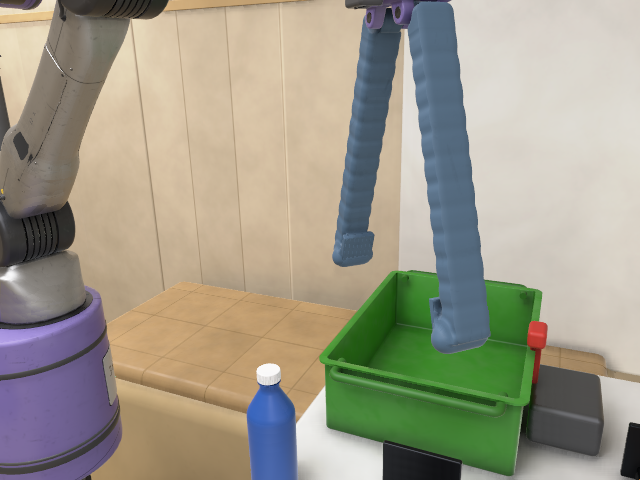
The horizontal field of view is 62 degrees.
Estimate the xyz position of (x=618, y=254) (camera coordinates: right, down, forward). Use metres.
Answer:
(0.941, 0.046, 1.681)

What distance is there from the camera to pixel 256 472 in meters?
0.830

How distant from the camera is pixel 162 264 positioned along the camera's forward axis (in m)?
2.739

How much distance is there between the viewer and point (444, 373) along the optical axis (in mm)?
1173

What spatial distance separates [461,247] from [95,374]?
919 mm

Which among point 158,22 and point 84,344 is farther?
point 158,22

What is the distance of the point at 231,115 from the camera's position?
2.314 m

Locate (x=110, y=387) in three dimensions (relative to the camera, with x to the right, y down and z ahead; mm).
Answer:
(-450, 317, 1147)

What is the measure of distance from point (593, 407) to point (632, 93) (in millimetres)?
1035

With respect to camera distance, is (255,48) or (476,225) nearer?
(476,225)

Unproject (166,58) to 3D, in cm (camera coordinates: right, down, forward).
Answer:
(-68.0, -80.4, 236.4)

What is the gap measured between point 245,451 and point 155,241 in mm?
1420

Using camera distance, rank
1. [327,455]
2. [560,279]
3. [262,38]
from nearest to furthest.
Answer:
[327,455] → [560,279] → [262,38]

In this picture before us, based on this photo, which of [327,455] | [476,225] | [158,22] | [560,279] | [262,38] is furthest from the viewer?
[158,22]

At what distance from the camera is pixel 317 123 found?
2161mm

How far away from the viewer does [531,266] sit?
1.803 m

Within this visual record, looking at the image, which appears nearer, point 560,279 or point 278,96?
point 560,279

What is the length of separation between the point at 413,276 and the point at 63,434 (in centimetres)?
84.7

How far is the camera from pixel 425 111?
419mm

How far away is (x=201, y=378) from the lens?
170.9 cm

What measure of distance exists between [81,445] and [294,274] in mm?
1418

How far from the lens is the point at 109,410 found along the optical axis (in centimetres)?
114.5

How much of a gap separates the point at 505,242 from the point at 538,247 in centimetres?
10.5
